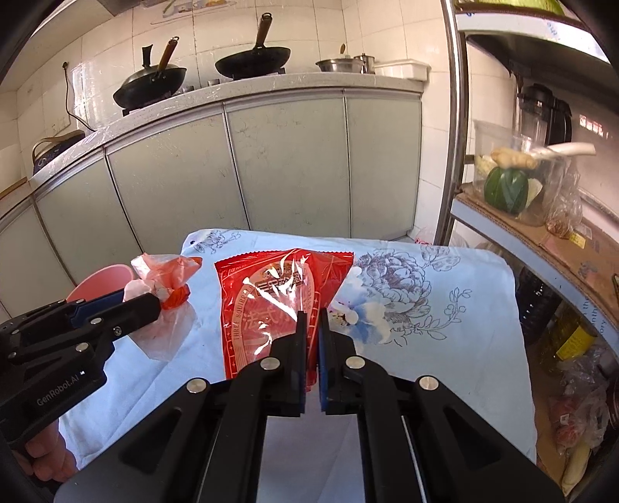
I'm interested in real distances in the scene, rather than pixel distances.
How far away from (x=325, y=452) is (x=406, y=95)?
3.423 ft

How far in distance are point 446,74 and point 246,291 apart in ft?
3.244

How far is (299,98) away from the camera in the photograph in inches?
24.40

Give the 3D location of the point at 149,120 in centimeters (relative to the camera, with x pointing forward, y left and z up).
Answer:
(47.0, 44.8, 37.4)

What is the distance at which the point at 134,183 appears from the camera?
55.2cm

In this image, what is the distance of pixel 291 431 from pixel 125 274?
0.409 m

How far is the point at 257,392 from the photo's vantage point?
0.207 ft

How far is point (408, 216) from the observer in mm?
1076

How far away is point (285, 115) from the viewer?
2.091 feet

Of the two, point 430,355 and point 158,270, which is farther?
point 430,355

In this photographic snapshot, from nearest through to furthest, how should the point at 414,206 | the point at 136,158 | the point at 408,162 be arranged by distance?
the point at 136,158
the point at 408,162
the point at 414,206

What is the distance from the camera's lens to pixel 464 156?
364mm

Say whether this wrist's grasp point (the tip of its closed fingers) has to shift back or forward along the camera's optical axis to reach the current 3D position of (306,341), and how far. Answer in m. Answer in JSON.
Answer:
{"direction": "back", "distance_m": 0.027}

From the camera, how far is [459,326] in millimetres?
218

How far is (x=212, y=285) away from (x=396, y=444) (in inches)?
12.27

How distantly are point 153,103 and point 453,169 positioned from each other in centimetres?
100.0

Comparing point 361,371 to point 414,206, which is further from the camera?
point 414,206

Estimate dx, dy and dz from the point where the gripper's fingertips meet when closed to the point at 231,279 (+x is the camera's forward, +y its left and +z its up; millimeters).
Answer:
(15, 51, 21)

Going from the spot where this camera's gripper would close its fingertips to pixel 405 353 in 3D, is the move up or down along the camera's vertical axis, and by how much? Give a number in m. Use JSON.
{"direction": "down", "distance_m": 0.060}

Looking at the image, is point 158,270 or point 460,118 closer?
point 158,270

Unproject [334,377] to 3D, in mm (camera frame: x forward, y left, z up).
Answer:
(74, -8, -42)

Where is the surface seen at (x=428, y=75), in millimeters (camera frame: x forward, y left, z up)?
(656, -465, 714)

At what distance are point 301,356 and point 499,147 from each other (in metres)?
0.459

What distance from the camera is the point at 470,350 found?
7.55 inches

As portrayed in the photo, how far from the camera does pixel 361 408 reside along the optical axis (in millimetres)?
62

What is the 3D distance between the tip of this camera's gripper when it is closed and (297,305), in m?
0.014

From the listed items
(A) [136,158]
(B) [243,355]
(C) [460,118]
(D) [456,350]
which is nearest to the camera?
(B) [243,355]
